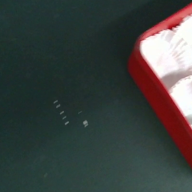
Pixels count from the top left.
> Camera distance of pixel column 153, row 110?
Approximately 9.3 inches
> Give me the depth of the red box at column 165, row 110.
Approximately 8.0 inches
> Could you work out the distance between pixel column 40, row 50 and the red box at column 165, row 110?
Approximately 6.0 inches
